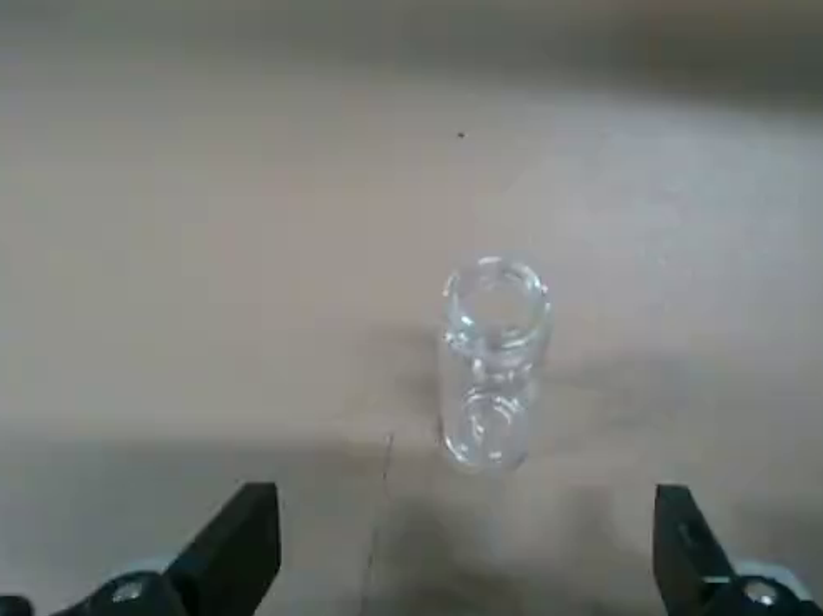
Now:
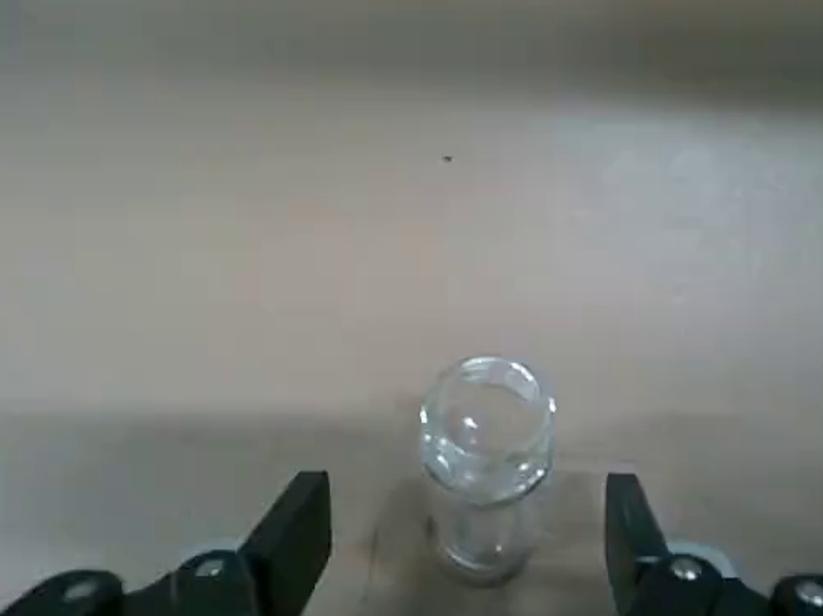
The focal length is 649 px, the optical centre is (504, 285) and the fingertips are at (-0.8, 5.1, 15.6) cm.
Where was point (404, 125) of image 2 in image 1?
[419, 107]
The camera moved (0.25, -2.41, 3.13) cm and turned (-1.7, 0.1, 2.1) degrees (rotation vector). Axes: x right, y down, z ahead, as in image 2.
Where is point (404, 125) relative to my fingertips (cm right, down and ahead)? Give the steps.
Same point in image 1: (419, 107)
Lens distortion: small
Without the rotation = (419, 107) rotated by (1.7, -0.1, -2.1) degrees = (410, 89)
Parallax in y = 89 - 125 = -36 px
Pixels from centre = 89 - 285 = -196 px
Depth = (focal length * move down - pixels from centre * move ahead) / parallax = (649 * (-2.41) - (-196) * 3.13) / (-36) = (-1564.09 - (-613.48)) / (-36) = -950.61 / (-36) = 26.4 cm
Right of the camera = (x - centre x) * depth / focal length = (404 - 504) * 26.4 / 649 = -4.1 cm
Down from the camera = (y - centre y) * depth / focal length = (125 - 285) * 26.4 / 649 = -6.5 cm
From the fingertips = (right, down, depth) - fingertips = (-4.1, -6.5, 26.4) - (-0.8, 5.1, 15.6) = (-3.3, -11.6, 10.8) cm
Between the fingers? no
